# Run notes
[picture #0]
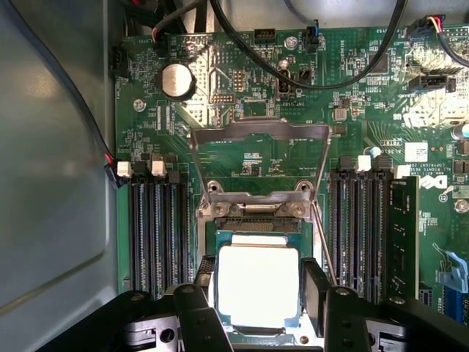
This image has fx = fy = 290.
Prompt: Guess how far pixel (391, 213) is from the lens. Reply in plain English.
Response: Pixel (391, 213) lies at roughly 6 inches from the camera.

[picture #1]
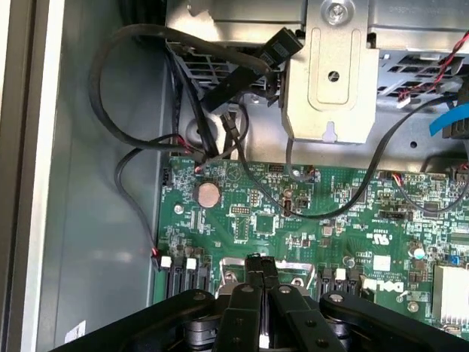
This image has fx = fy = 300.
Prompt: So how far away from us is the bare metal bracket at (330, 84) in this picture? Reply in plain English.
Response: In this image, the depth of the bare metal bracket at (330, 84) is roughly 6 inches.

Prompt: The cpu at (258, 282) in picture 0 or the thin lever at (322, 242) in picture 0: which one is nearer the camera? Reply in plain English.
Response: Of the cpu at (258, 282) in picture 0 and the thin lever at (322, 242) in picture 0, the one in front from the camera's view is the cpu.

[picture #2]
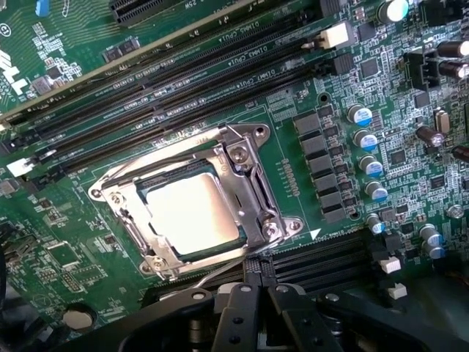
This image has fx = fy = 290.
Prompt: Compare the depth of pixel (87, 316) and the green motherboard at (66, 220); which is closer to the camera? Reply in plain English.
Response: Comparing pixel (87, 316) and the green motherboard at (66, 220), the smaller distance from the camera belongs to the green motherboard at (66, 220).

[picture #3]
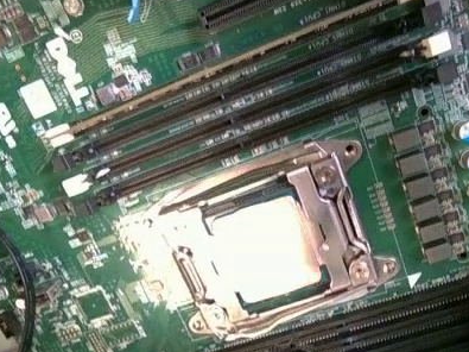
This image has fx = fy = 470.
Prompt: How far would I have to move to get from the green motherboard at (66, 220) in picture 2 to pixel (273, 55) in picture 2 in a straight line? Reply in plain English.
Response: The straight-line distance between the green motherboard at (66, 220) in picture 2 and pixel (273, 55) in picture 2 is 6 inches.

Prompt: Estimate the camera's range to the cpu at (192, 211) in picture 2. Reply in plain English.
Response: The distance between the camera and the cpu at (192, 211) in picture 2 comes out to 6 inches.

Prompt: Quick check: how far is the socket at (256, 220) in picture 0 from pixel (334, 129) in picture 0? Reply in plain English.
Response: A straight line from the socket at (256, 220) in picture 0 to pixel (334, 129) in picture 0 would be 3 inches long.

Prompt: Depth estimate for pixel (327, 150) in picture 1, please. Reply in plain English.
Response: In camera coordinates, pixel (327, 150) in picture 1 has a depth of 10 inches.

